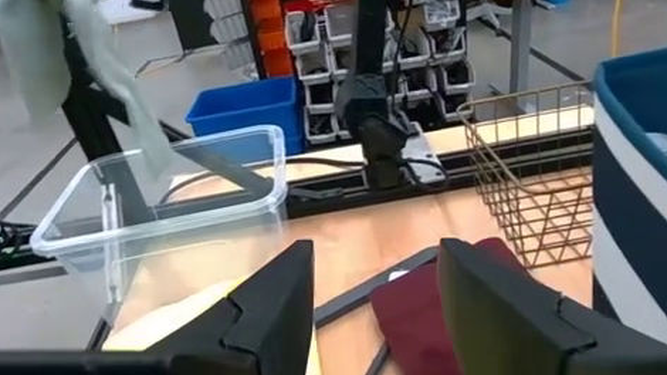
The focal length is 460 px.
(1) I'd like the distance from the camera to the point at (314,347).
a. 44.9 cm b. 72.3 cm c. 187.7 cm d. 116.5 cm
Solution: a.
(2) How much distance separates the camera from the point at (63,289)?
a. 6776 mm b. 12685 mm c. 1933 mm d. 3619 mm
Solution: c.
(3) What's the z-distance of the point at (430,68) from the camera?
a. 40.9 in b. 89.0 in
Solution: b.
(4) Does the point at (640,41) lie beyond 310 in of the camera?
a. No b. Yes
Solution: a.
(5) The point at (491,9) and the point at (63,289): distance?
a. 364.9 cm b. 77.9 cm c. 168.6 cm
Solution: a.
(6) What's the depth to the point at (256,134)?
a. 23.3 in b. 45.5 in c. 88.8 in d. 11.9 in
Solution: a.
